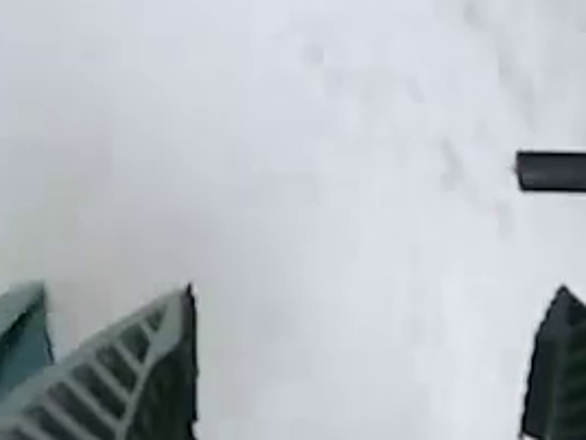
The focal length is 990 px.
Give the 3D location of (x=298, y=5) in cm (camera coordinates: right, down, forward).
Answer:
(0.2, -7.1, 32.4)

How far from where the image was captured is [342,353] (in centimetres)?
29.4

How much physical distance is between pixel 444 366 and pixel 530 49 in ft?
0.313

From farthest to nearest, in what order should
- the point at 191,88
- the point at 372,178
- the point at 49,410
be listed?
the point at 191,88, the point at 372,178, the point at 49,410

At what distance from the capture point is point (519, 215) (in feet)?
0.924

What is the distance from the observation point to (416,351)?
11.25 inches

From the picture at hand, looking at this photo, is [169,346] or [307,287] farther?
[307,287]

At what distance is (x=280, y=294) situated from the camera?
0.305 metres

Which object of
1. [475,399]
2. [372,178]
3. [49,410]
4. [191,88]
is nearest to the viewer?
[49,410]

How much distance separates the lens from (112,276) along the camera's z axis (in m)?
0.330

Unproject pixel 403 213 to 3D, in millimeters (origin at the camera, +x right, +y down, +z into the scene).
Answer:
(33, -2, 295)

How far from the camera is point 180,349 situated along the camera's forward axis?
119mm

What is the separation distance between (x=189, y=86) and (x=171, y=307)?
0.220 m

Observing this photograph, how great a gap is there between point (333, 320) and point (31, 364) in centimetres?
10.2

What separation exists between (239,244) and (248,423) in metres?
0.055

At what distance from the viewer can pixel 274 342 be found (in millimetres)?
303

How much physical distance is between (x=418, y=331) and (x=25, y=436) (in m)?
0.197

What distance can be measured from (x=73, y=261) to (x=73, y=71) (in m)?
0.071

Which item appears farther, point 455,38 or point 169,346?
point 455,38

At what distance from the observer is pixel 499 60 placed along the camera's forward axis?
0.293 metres

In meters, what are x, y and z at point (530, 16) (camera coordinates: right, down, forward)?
(0.070, -0.060, 0.293)

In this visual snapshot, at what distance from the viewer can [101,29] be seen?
354mm

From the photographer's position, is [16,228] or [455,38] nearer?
[455,38]
